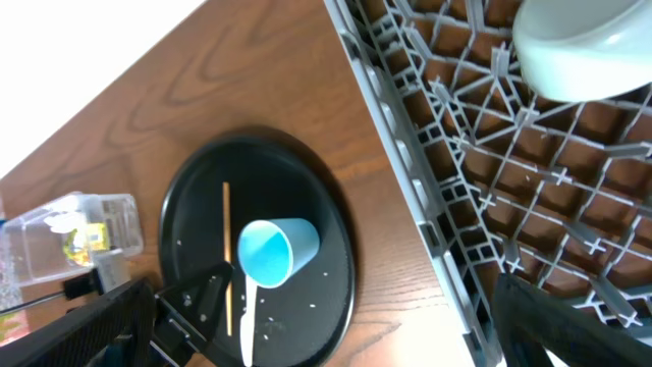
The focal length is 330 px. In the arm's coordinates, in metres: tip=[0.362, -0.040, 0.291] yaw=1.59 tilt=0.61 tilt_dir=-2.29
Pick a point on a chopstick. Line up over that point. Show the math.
Chopstick: at (225, 184)
Spot straight below the gripper: (447, 208)
Offset right in the image ~ -0.325 m
Offset up in the image ~ 0.016 m
Image right, in the arm's axes = (cos(yaw), sin(yaw)) = (cos(1.59), sin(1.59)) = (-0.019, 1.000)
Image up, in the arm's axes = (-sin(yaw), cos(yaw)) = (-1.000, -0.019)
Move = offset right * image right + offset up * image up = -0.325 * (-0.019, 1.000) + 0.016 * (-1.000, -0.019) = (-0.010, -0.325) m
Goal = tip + move = (0.362, -0.040) + (-0.010, -0.325) = (0.352, -0.365) m
Distance to move = sqrt((-0.010)**2 + (-0.325)**2) = 0.325 m
Lined up already (within 0.02 m)? 0.325 >= 0.02, so no
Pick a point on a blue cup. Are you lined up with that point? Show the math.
Blue cup: at (268, 238)
Spot straight below the gripper: (447, 208)
Offset right in the image ~ -0.201 m
Offset up in the image ~ -0.045 m
Image right, in the arm's axes = (cos(yaw), sin(yaw)) = (cos(1.59), sin(1.59)) = (-0.019, 1.000)
Image up, in the arm's axes = (-sin(yaw), cos(yaw)) = (-1.000, -0.019)
Move = offset right * image right + offset up * image up = -0.201 * (-0.019, 1.000) + (-0.045) * (-1.000, -0.019) = (0.049, -0.200) m
Goal = tip + move = (0.362, -0.040) + (0.049, -0.200) = (0.411, -0.240) m
Distance to move = sqrt(0.049**2 + (-0.200)**2) = 0.206 m
Lined up (within 0.02 m)? 0.206 >= 0.02, so no
